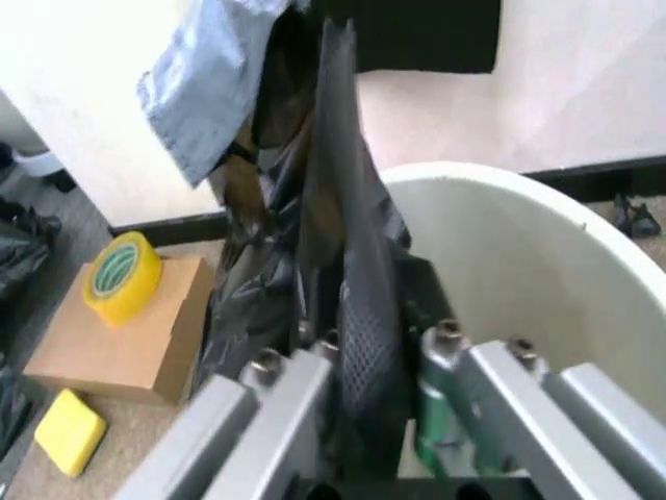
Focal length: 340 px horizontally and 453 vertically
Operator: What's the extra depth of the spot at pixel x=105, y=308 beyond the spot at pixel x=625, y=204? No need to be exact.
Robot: About 102 mm.
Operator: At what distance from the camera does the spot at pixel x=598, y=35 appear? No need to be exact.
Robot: 359 mm.
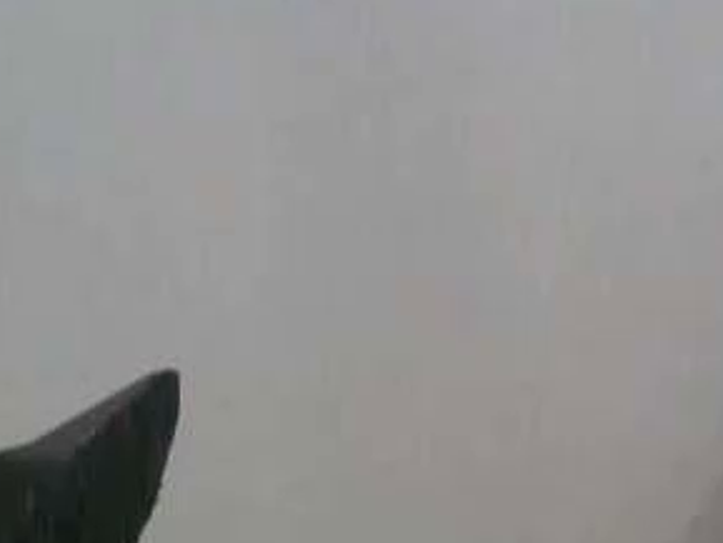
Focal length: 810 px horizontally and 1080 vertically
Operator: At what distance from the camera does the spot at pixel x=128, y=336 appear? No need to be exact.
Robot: 439 mm.
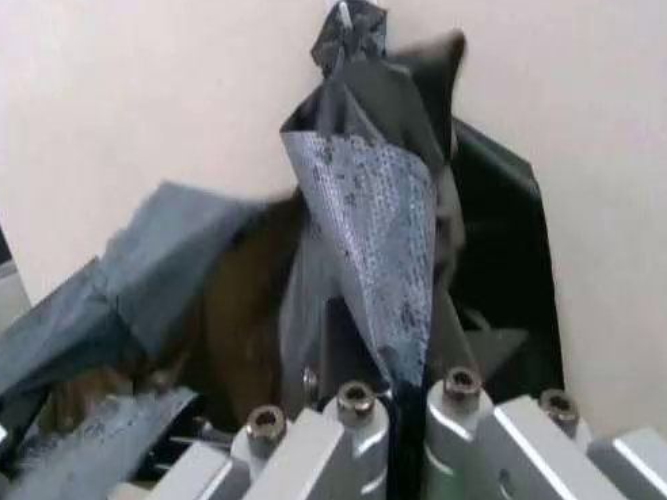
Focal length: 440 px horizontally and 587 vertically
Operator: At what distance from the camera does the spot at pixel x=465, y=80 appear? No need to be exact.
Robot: 433 mm.
